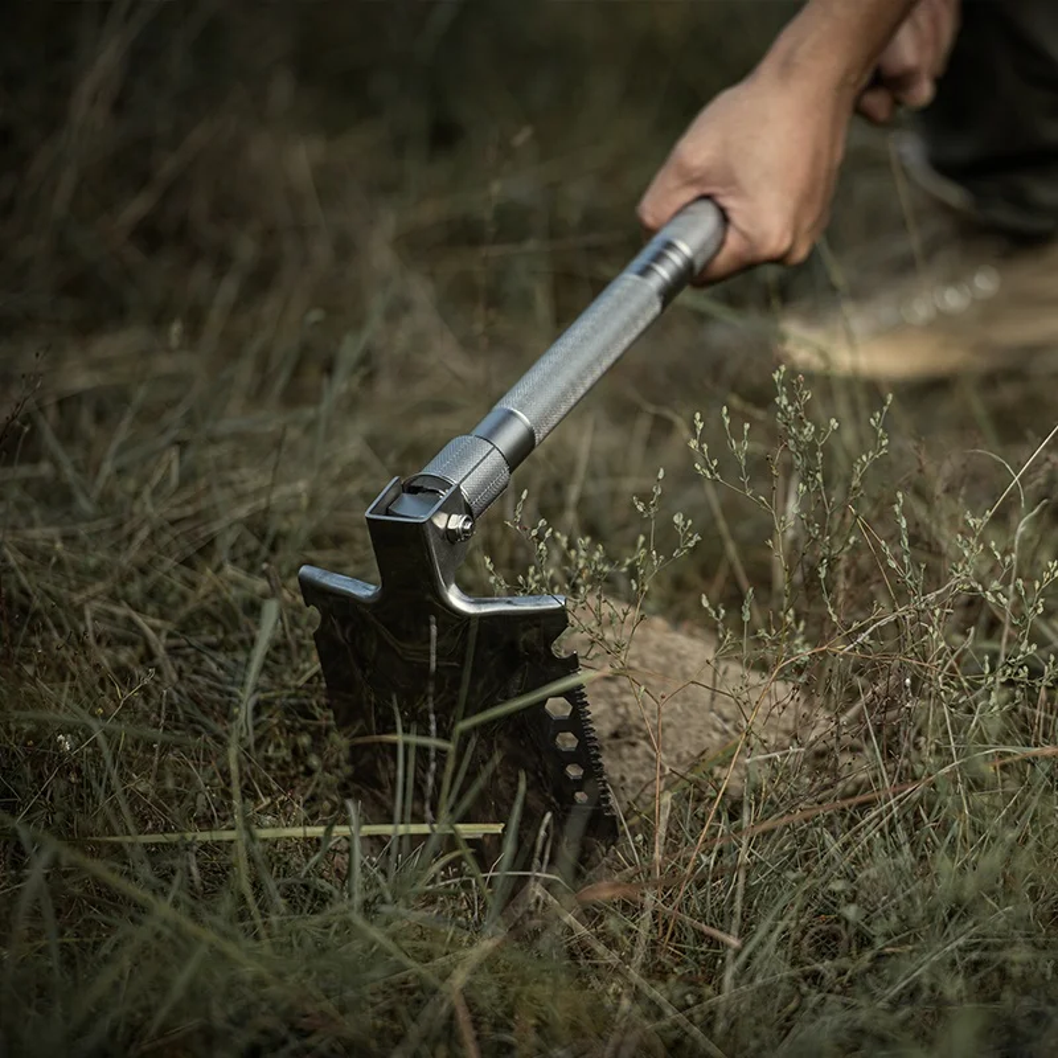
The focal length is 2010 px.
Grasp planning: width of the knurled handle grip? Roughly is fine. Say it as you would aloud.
three centimetres
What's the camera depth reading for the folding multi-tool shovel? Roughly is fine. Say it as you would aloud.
ninety-four centimetres
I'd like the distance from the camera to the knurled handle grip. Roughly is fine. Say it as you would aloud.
one hundred four centimetres
